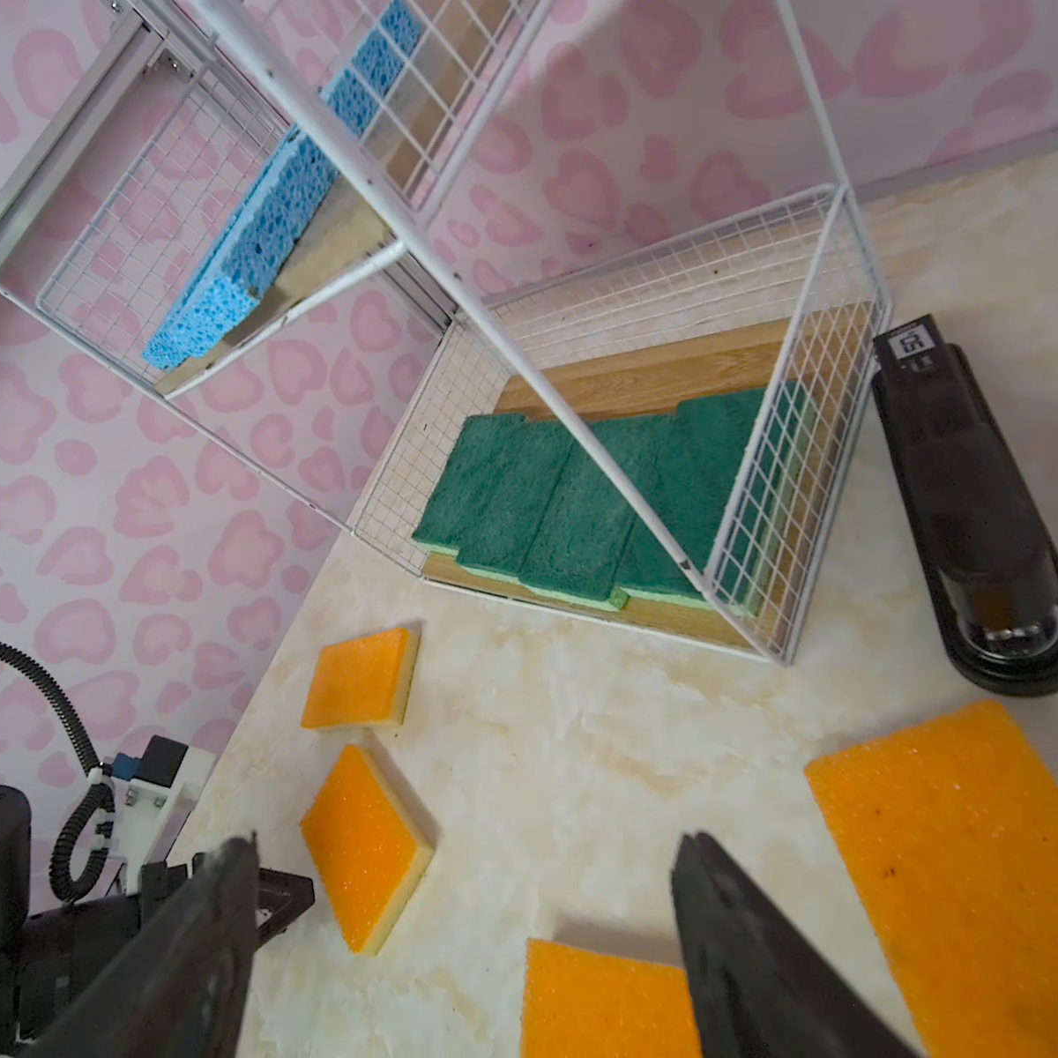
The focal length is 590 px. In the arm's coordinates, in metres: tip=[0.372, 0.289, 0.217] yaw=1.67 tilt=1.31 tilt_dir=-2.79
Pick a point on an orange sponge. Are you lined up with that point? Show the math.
Orange sponge: at (1033, 964)
Where the gripper would land, going straight down: (867, 998)
Error right in the picture ≈ 0.051 m
Error up in the picture ≈ 0.002 m
Picture right, in the arm's axes = (cos(yaw), sin(yaw)) = (cos(1.67), sin(1.67)) = (-0.099, 0.995)
Picture up, in the arm's axes = (-sin(yaw), cos(yaw)) = (-0.995, -0.099)
Move = error right × picture right + error up × picture up = 0.051 × (-0.099, 0.995) + 0.002 × (-0.995, -0.099) = (-0.007, 0.051) m
New position = tip + move = (0.372, 0.289) + (-0.007, 0.051) = (0.365, 0.340) m
Length of the move = √((-0.007)² + 0.051²) = 0.051 m
Lined up (within 0.02 m)? 0.051 ≥ 0.02, so no
